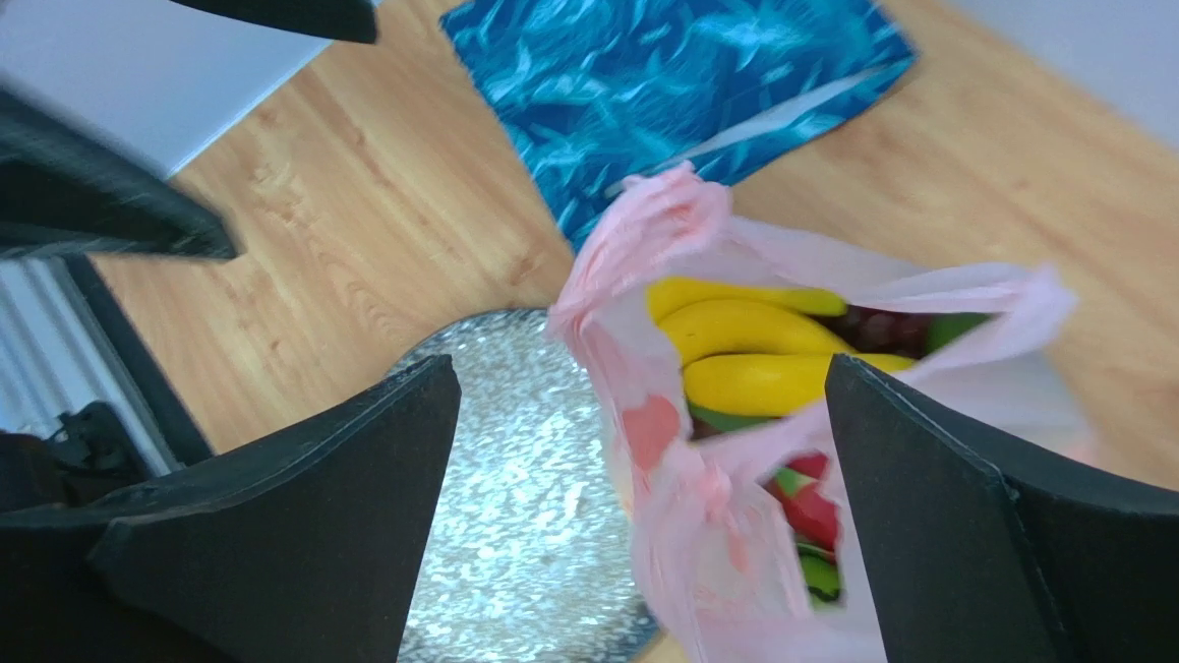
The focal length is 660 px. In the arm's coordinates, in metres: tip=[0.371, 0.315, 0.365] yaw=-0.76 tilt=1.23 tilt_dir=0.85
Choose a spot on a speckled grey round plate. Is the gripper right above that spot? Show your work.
Speckled grey round plate: at (526, 595)
Going straight down, the gripper lands at: (699, 479)
Gap right in the picture ≈ -0.123 m
Gap up in the picture ≈ -0.077 m
Picture right, in the arm's axes = (cos(yaw), sin(yaw)) = (cos(-0.76), sin(-0.76)) = (0.725, -0.689)
Picture up, in the arm's axes = (-sin(yaw), cos(yaw)) = (0.689, 0.725)
Move = gap right · picture right + gap up · picture up = -0.123 · (0.725, -0.689) + (-0.077) · (0.689, 0.725) = (-0.142, 0.029) m
New position = tip + move = (0.371, 0.315) + (-0.142, 0.029) = (0.229, 0.344) m
Distance to move = √((-0.142)² + 0.029²) = 0.145 m
Lined up (within 0.02 m)? 0.145 ≥ 0.02, so no
